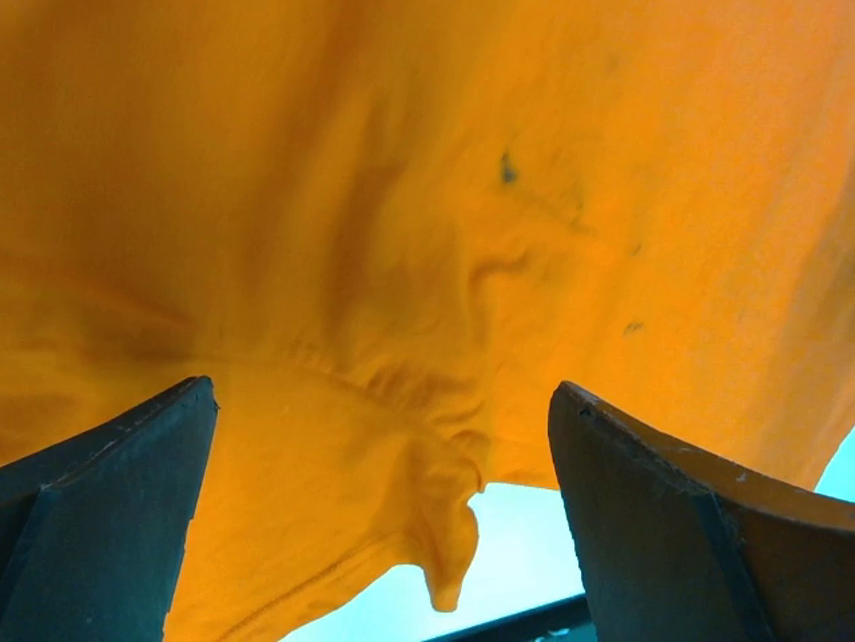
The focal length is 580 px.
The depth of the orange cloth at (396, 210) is 0.176 m.
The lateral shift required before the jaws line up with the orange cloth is 0.006 m right.
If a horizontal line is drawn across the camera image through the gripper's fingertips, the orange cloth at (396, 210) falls above it.
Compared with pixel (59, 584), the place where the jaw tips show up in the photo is higher.
